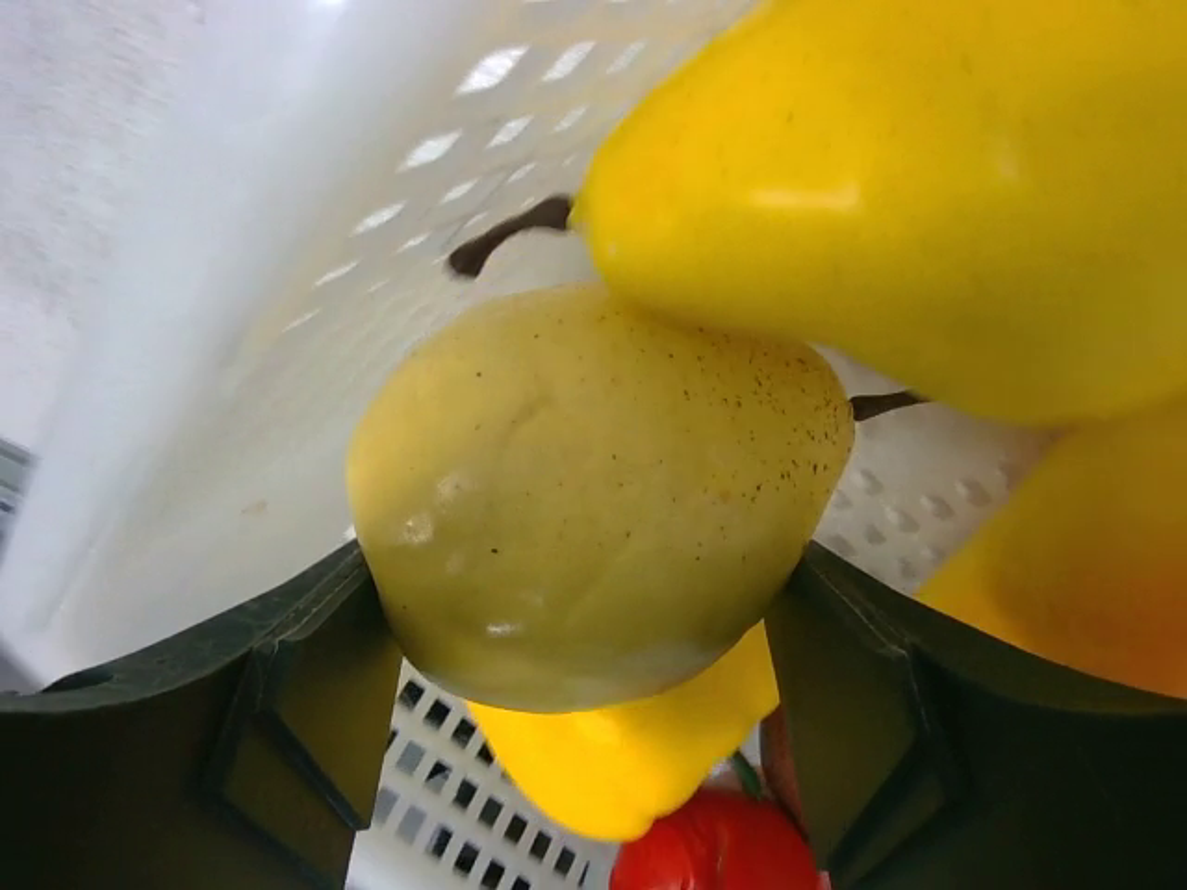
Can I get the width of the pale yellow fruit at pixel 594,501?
6.9 centimetres
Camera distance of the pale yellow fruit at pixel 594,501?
9.6 centimetres
